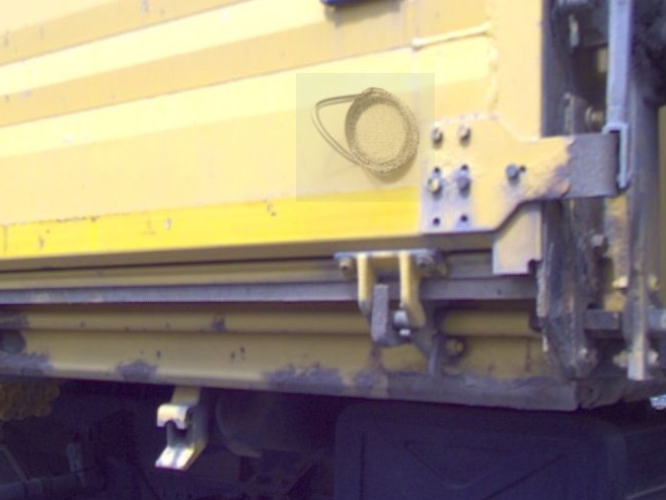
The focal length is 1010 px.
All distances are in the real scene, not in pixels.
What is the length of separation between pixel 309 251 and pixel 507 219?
0.31 metres

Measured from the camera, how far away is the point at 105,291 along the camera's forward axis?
152cm

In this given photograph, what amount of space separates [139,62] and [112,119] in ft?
0.37

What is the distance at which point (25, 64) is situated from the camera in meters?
1.89

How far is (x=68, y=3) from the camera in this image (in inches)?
61.4

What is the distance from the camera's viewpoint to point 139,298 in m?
1.53

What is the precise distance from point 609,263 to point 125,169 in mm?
1055

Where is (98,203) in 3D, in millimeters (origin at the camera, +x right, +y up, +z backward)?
(-440, 86, -1862)

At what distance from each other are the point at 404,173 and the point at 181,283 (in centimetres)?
40

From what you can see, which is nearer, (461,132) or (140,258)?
(461,132)

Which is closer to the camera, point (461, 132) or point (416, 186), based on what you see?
point (461, 132)

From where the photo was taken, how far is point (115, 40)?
186 cm

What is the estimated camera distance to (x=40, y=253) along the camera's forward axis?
1.58m

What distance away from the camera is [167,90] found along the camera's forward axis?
184 centimetres

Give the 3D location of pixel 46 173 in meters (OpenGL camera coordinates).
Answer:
(-0.55, 0.14, -1.89)

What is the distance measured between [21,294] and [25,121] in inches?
18.8

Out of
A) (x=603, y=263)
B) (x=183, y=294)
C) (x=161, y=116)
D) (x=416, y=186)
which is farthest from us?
(x=161, y=116)

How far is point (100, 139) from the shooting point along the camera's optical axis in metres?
1.88

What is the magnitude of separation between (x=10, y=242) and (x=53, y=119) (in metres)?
0.38

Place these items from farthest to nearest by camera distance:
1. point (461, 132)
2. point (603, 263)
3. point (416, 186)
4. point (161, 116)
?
1. point (161, 116)
2. point (416, 186)
3. point (461, 132)
4. point (603, 263)

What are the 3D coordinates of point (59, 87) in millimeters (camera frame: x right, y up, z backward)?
(-519, 298, -1891)

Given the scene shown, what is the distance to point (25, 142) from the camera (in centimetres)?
190
